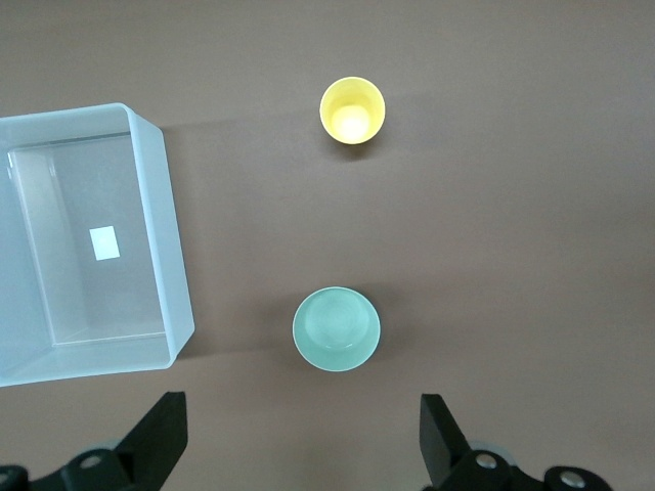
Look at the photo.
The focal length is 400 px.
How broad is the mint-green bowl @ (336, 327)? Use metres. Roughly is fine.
0.12 m wide.
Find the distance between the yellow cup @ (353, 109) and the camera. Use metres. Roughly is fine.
It's roughly 0.54 m from the lens.
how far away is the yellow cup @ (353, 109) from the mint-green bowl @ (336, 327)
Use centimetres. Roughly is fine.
Around 31 cm.
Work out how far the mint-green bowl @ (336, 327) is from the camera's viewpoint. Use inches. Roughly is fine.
23 in or so.
